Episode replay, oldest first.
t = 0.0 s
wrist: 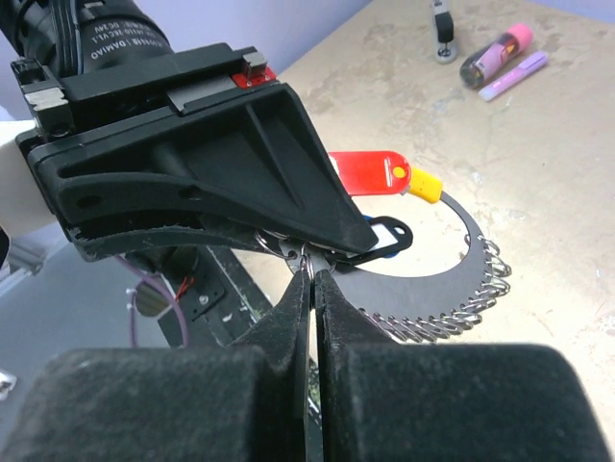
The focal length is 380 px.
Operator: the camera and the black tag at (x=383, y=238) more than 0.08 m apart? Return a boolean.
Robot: True
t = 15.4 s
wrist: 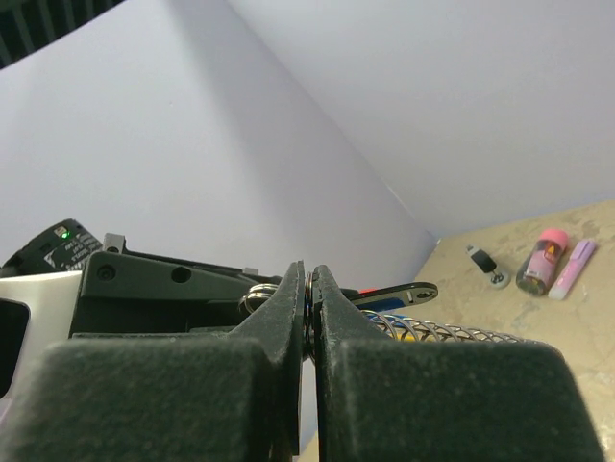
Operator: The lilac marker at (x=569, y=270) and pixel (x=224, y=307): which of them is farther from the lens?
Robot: The lilac marker at (x=569, y=270)
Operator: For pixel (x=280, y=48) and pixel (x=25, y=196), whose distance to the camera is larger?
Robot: Pixel (x=280, y=48)
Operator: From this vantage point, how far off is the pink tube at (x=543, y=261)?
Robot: 0.607 m
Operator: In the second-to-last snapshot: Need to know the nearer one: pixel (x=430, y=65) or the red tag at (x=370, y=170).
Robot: The red tag at (x=370, y=170)
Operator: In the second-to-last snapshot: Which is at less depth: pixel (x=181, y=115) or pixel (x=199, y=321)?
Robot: Pixel (x=181, y=115)
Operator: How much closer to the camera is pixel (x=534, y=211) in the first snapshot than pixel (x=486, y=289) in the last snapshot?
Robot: 0.224 m
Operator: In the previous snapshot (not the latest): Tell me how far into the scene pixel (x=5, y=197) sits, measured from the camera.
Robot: 0.130 m
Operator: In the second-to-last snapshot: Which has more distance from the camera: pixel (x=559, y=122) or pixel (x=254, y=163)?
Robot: Pixel (x=559, y=122)
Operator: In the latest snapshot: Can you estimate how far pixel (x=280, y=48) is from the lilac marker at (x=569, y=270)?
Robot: 0.777 m
